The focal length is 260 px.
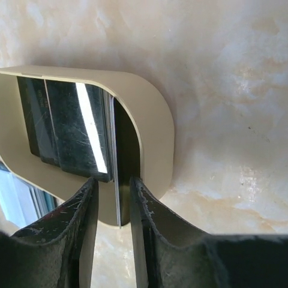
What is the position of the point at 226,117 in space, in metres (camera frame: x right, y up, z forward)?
(0.047, 0.015, 0.151)

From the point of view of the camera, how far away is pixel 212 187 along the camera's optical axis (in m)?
0.172

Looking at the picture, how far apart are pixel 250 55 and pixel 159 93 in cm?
5.5

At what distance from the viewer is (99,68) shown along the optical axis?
195mm

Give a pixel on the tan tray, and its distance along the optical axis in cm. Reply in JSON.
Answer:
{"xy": [155, 120], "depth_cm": 15.1}

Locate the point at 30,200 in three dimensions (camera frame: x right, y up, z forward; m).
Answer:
(-0.137, -0.068, 0.301)

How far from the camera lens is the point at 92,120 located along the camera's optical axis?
18.4 cm

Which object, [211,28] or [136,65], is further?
[136,65]

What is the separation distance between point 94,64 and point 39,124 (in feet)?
0.261

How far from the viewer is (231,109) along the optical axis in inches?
5.85

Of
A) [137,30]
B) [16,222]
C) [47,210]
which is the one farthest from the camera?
[16,222]

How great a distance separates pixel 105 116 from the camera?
0.568 ft

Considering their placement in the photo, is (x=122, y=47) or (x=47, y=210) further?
(x=47, y=210)

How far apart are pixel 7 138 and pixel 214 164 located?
0.204 m

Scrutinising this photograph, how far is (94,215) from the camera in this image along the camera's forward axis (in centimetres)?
13.5

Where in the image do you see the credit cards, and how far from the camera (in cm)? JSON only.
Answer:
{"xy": [115, 150], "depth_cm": 16.3}

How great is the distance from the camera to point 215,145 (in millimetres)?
161

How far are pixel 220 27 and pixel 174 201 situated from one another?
0.119 meters

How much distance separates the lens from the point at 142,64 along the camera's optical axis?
17.2cm
